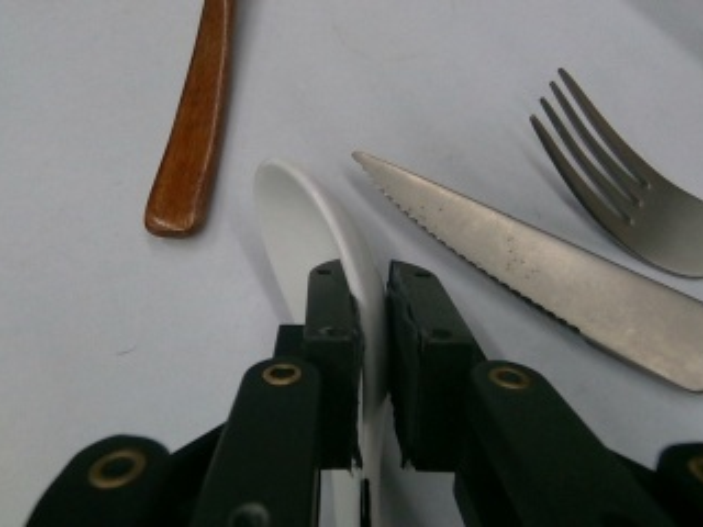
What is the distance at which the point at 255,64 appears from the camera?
0.150m

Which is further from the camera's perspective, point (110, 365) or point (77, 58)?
point (77, 58)

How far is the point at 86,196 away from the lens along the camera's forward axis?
13.5cm

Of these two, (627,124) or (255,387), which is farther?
(627,124)

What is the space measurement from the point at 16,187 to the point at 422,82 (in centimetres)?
12.6

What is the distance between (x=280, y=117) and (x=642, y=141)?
3.99 inches

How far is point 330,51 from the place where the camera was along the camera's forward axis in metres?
0.150

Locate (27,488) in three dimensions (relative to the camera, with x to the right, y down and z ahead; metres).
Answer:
(-0.076, 0.053, 0.106)

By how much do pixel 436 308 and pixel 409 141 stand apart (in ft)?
0.230

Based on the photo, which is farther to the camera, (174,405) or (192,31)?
(192,31)

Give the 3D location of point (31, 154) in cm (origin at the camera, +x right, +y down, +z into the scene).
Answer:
(-9.9, -3.4, 14.1)

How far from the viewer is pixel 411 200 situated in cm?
12.7

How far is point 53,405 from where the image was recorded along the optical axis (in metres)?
0.113

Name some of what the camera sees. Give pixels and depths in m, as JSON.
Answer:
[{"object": "knife", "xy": [556, 279], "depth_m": 0.117}, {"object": "wooden spoon", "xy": [190, 121], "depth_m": 0.136}, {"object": "fork", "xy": [642, 198], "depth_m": 0.126}, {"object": "white spoon", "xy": [310, 225], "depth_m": 0.107}]

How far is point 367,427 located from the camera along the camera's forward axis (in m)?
0.085

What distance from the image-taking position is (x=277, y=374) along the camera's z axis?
0.069m

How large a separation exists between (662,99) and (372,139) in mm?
82

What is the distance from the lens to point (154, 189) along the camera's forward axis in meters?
0.128
